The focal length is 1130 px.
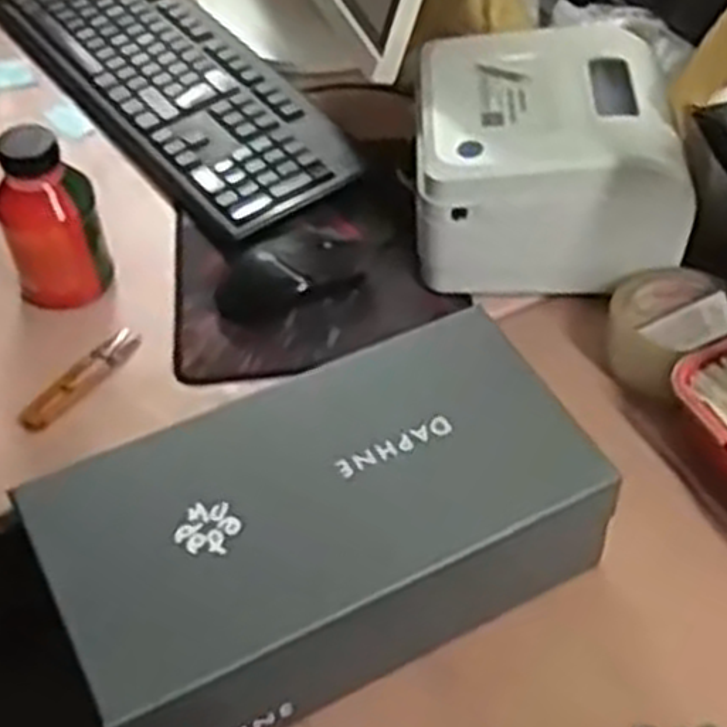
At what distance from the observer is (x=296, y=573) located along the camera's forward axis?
61.3cm

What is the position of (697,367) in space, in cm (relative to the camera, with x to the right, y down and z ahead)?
(22.3, 0.3, 73.6)

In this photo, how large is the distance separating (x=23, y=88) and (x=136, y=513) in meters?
0.583

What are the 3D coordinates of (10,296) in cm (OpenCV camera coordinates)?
(-26.1, -4.9, 88.5)

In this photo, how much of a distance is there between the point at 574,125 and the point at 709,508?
279mm

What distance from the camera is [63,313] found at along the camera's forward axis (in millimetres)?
857

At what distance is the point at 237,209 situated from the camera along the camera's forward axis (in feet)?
3.008

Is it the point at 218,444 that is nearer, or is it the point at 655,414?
the point at 218,444

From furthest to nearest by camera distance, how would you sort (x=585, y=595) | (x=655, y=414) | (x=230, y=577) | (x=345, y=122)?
1. (x=345, y=122)
2. (x=655, y=414)
3. (x=585, y=595)
4. (x=230, y=577)

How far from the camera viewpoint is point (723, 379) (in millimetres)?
727

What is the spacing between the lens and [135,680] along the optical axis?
1.847ft

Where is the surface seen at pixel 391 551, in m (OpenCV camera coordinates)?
(0.016, 0.104, 0.626)

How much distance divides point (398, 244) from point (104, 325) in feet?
0.742

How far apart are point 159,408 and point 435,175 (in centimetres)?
24.8

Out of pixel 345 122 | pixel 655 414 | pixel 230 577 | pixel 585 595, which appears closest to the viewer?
pixel 230 577

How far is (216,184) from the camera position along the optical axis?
934 millimetres

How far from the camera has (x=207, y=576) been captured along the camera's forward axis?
60.7cm

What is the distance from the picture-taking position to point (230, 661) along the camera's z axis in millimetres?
579

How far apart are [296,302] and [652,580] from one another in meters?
0.335

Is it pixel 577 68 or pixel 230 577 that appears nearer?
pixel 230 577

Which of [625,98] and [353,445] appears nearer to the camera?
[353,445]

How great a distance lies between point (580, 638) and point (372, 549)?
14.8 centimetres

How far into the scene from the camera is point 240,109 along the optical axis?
98.9cm
